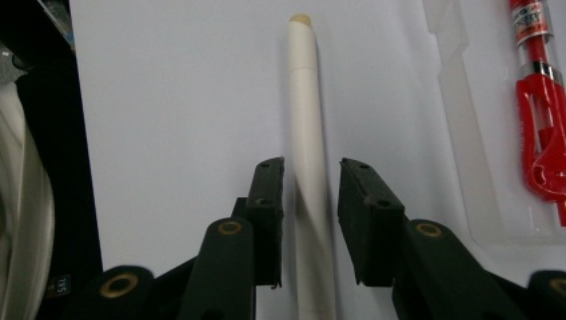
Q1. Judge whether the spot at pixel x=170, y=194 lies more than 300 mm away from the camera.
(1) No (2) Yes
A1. (1) No

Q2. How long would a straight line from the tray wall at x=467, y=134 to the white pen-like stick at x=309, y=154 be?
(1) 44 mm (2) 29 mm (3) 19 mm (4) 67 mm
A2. (4) 67 mm

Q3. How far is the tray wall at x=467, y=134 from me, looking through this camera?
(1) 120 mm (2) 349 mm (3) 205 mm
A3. (1) 120 mm

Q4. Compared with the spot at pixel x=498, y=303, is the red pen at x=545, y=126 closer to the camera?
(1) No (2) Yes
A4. (1) No

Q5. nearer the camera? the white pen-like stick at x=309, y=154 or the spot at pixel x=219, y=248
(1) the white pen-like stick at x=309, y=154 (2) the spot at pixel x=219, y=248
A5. (2) the spot at pixel x=219, y=248

